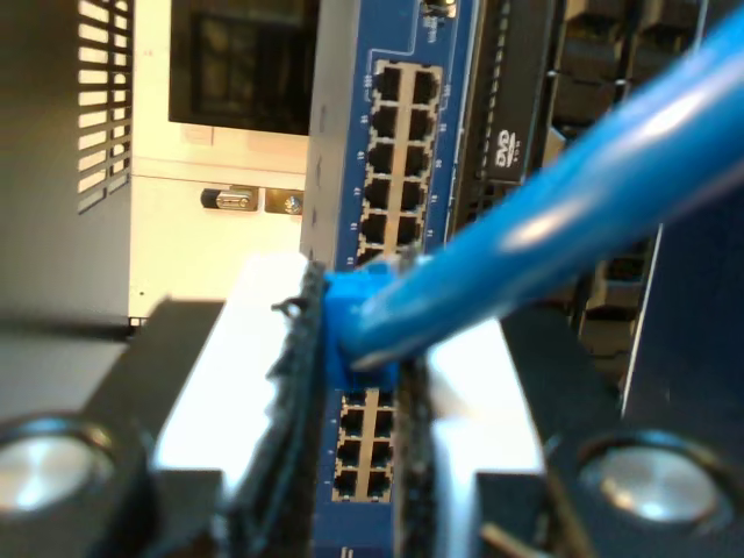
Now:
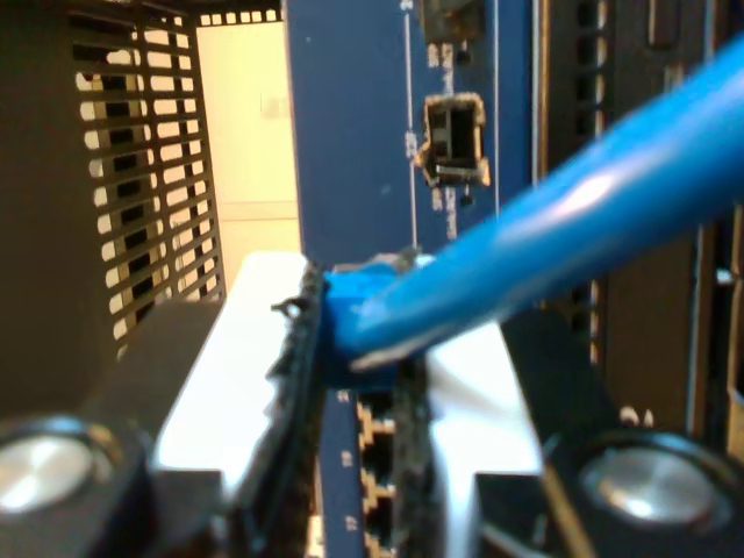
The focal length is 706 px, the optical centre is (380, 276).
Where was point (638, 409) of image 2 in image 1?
[509, 131]
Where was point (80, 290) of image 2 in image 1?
[67, 123]
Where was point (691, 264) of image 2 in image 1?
[538, 63]
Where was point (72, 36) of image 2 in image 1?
out of view
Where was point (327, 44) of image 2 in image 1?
out of view
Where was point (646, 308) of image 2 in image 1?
[518, 82]
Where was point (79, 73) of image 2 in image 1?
out of view
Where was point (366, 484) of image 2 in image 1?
[370, 173]
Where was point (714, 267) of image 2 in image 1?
[547, 66]
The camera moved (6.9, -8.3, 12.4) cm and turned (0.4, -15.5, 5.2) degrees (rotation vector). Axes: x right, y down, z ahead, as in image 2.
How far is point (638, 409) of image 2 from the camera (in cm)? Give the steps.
In image 1: (509, 131)
Lens distortion: small
Without the rotation = (509, 131) rotated by (-0.4, 15.5, -5.2) degrees = (706, 102)
Parallax in y = 102 - 409 = -307 px
Pixels from centre = 102 - 276 = -174 px
Depth = (focal length * move down - pixels from centre * move ahead) / parallax = (706 * (-8.3) - (-174) * 12.4) / (-307) = (-5859.8 - (-2157.6)) / (-307) = -3702.2 / (-307) = 12.1 cm
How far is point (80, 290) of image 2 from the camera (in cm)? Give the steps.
In image 1: (67, 123)
Lens distortion: small
Without the rotation = (67, 123) rotated by (-0.4, 15.5, -5.2) degrees = (265, 158)
Parallax in x = 265 - 80 = 185 px
Pixels from centre = 265 - 380 = -115 px
Depth = (focal length * move right - pixels from centre * move ahead) / parallax = (706 * 6.9 - (-115) * 12.4) / 185 = (4871.4 - (-1426)) / 185 = 6297.4 / 185 = 34.0 cm
